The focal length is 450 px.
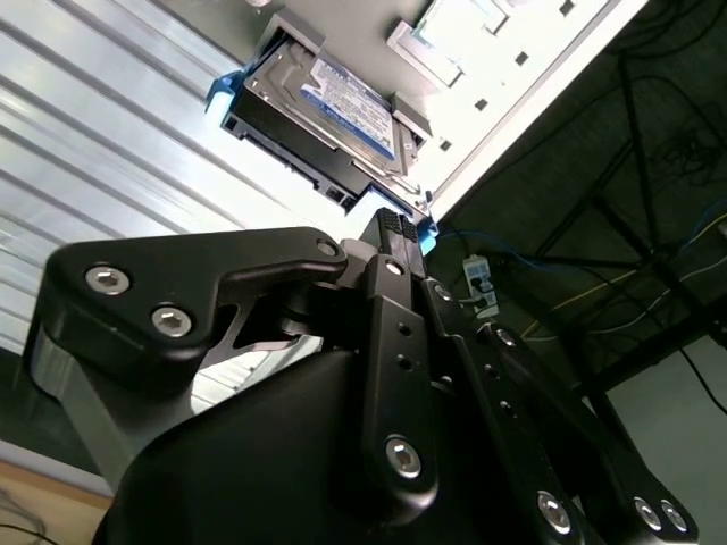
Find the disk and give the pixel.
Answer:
[323, 108]

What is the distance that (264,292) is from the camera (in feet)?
0.329

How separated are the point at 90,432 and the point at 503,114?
340 mm

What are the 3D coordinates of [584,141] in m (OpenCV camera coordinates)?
(0.586, -0.340, 1.175)

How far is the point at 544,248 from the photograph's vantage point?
1.342m

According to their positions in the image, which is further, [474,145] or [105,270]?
[474,145]

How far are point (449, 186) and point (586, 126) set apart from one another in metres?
0.981

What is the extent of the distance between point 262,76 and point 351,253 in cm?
11.2

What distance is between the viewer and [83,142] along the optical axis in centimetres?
35.5

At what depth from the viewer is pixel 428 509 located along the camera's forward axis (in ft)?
0.218

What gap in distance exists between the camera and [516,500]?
0.067 meters

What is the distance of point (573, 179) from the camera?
48.56 inches

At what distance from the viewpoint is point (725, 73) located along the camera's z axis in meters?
1.082

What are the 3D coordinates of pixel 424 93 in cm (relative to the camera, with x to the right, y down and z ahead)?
(4.5, -12.7, 32.3)

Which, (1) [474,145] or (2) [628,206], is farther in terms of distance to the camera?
(2) [628,206]

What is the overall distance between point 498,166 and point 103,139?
1059 millimetres

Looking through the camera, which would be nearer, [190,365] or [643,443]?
[190,365]

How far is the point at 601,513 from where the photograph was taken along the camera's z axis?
0.084m
